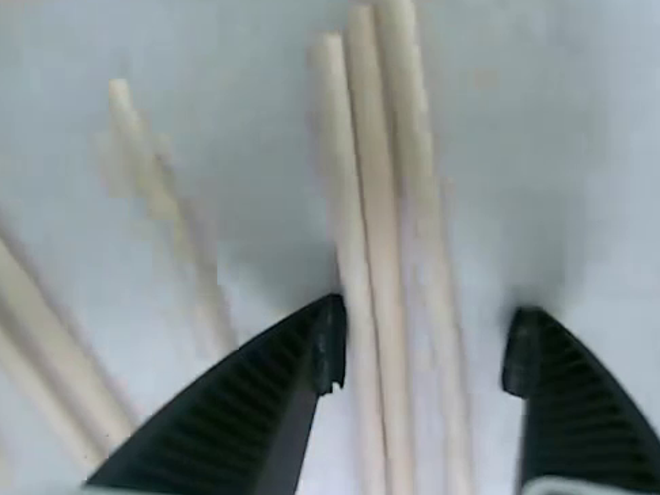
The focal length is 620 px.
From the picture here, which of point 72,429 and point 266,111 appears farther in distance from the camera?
point 72,429

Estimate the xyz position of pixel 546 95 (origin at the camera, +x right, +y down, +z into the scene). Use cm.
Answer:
(4.0, -2.8, 11.0)

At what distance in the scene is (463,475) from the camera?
152 millimetres

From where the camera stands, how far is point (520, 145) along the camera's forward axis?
11.5 centimetres

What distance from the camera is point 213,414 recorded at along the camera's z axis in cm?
9.9

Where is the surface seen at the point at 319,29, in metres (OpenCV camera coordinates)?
(-0.002, -0.040, 0.111)

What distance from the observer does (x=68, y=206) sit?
5.21 inches

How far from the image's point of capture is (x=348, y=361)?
142 mm

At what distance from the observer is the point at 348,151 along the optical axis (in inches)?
4.74

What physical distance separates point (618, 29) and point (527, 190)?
0.107ft

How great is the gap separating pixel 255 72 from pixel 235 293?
0.161 ft

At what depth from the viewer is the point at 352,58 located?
112 mm

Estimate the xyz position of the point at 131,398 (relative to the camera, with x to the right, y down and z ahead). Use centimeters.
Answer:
(-4.8, 3.6, 15.3)

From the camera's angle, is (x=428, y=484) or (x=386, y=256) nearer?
(x=386, y=256)

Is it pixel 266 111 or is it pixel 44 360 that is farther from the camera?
pixel 44 360

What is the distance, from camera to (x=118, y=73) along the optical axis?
0.388 ft

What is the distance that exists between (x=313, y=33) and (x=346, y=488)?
113mm

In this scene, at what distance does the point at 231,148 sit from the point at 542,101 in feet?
0.197

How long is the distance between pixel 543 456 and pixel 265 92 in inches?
3.11

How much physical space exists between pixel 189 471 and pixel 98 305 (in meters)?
0.067

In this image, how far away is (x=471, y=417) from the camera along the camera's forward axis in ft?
0.477
